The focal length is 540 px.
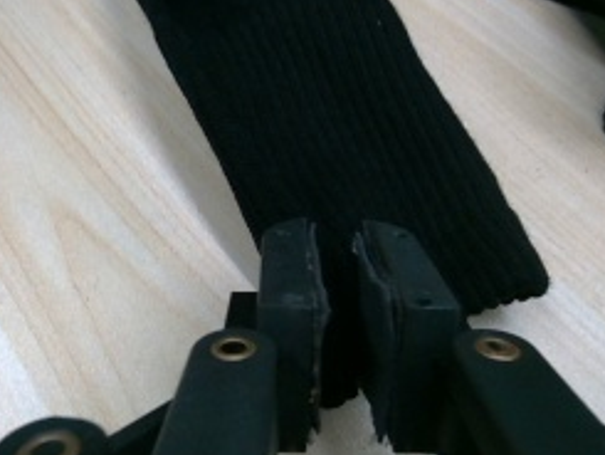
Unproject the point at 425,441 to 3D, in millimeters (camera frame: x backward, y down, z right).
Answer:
(-77, 30, 18)

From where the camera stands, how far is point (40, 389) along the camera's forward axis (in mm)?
104

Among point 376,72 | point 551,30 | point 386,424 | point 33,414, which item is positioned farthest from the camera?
point 551,30

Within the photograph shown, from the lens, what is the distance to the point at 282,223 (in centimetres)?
9.6

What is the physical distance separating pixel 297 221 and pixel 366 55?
0.059m

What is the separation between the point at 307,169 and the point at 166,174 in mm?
38

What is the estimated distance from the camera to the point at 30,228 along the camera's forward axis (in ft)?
0.393

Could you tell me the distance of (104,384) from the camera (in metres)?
0.106

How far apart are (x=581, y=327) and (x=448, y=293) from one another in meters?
0.064

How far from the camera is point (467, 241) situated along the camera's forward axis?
10.3 centimetres

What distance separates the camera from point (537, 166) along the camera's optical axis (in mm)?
141

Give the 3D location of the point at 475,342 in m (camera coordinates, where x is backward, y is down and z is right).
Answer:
(-0.071, 0.015, 0.023)

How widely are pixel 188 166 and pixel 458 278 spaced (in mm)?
69

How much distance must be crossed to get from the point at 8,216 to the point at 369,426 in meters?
0.091

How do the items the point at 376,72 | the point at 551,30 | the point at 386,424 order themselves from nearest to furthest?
the point at 386,424, the point at 376,72, the point at 551,30

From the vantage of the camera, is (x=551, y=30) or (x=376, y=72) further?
(x=551, y=30)

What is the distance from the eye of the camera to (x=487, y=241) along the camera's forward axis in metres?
0.102

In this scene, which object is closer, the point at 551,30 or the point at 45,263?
the point at 45,263

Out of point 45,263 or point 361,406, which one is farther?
point 45,263

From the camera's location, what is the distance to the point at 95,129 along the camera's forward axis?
134 mm

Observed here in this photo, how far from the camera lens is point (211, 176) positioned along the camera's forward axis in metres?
0.128

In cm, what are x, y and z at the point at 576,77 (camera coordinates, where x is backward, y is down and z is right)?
(-15.7, -4.3, 7.9)

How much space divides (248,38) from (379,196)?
59mm
